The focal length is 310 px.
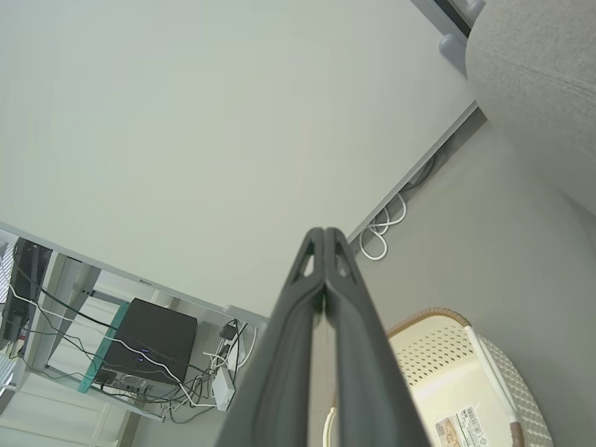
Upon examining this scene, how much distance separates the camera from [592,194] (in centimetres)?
24.1

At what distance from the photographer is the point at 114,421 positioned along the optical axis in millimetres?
2486

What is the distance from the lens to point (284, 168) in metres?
0.75

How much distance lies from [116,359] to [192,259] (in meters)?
1.23

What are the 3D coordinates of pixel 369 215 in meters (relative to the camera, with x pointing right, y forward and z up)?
(0.200, 0.837, 0.023)

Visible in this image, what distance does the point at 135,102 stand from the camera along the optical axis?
0.65 metres

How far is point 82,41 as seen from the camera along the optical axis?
584mm

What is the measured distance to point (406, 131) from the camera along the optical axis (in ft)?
2.32

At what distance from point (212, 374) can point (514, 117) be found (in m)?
1.62

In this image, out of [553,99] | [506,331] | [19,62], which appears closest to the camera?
[553,99]

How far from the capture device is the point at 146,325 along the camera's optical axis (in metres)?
2.00

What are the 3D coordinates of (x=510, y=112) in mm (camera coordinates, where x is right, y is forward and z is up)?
(223, 295, 117)

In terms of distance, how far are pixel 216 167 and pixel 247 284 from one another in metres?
0.40

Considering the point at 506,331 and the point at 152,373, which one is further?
the point at 152,373

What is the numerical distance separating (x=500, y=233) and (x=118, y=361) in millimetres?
1929

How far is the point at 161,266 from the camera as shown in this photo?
35.85 inches

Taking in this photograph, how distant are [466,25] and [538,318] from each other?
586mm

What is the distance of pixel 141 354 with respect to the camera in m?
1.80

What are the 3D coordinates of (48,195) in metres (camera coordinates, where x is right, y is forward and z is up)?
(-0.602, 0.765, 0.068)

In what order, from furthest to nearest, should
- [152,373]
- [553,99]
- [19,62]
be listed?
1. [152,373]
2. [19,62]
3. [553,99]

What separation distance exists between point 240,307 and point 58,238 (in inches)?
21.15

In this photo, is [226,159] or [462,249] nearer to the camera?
[462,249]

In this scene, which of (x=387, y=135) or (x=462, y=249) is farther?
(x=387, y=135)
